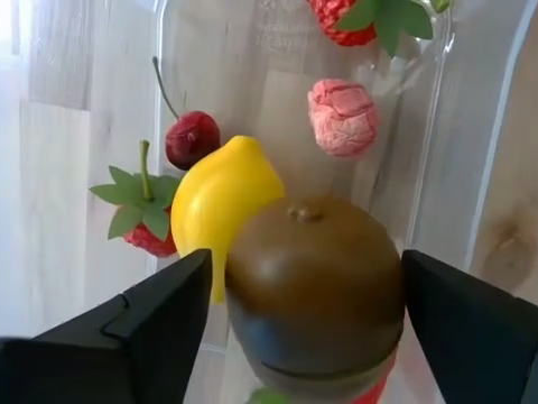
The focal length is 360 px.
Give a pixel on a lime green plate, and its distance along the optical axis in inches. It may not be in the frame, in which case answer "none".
none

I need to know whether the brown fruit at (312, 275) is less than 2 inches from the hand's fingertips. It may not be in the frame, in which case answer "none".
Yes.

